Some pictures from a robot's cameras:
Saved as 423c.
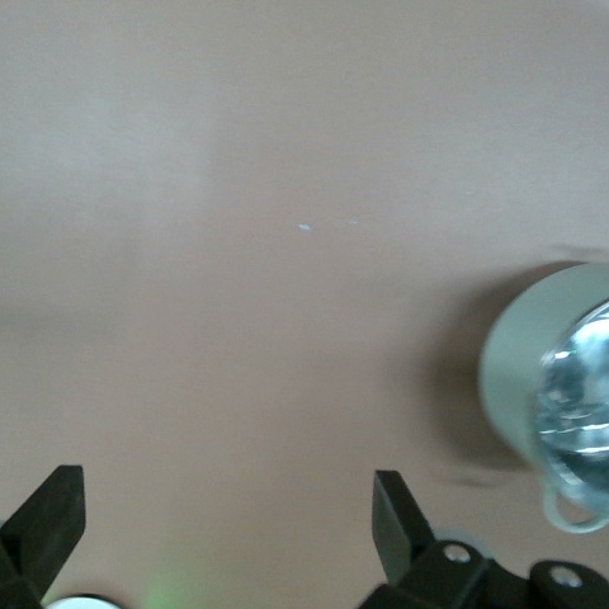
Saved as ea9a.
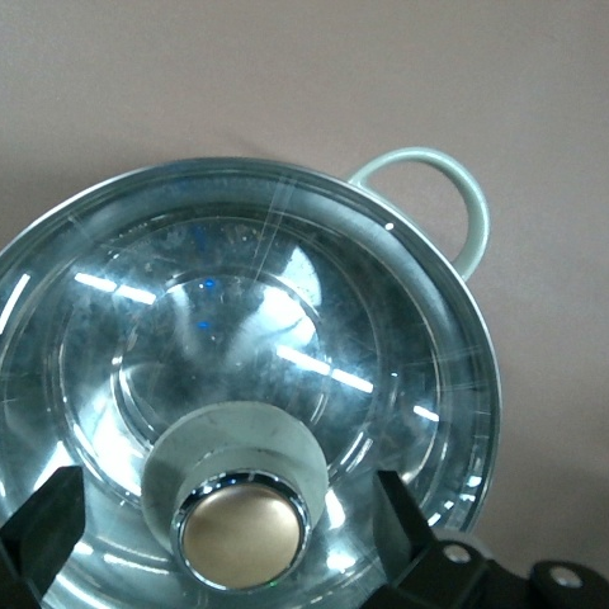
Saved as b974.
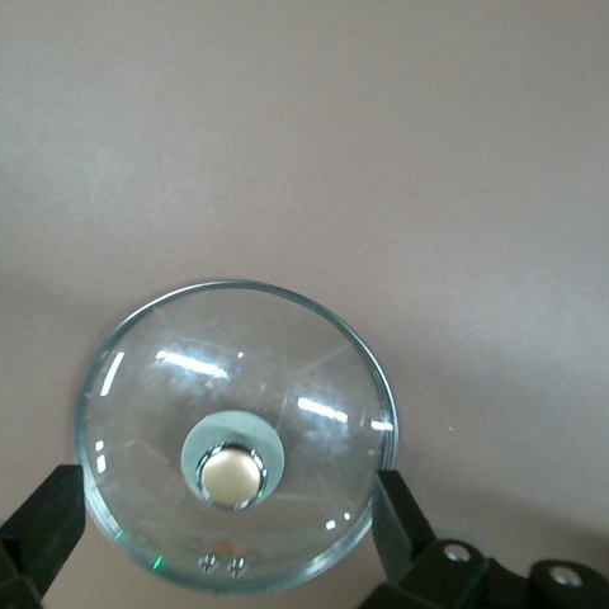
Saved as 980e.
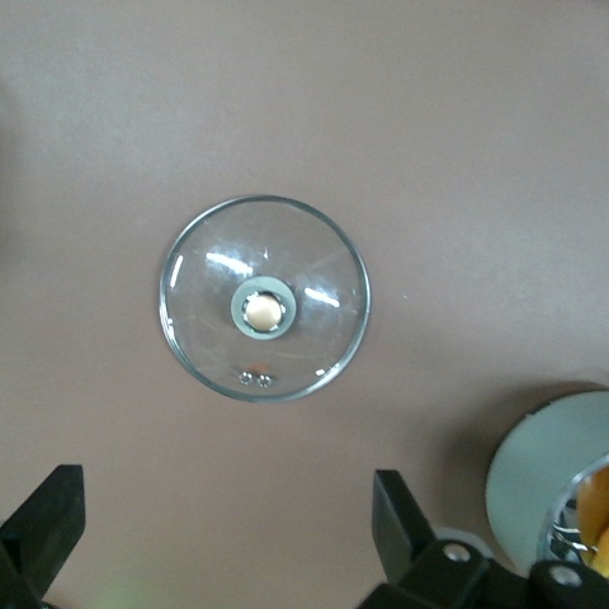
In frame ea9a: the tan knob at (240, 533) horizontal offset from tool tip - Right by 4 millimetres.
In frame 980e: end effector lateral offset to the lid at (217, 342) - Left by 41 millimetres.
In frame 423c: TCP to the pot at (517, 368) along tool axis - 325 millimetres.
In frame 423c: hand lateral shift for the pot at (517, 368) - Right by 267 millimetres.
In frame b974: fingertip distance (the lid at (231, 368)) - 198 millimetres.
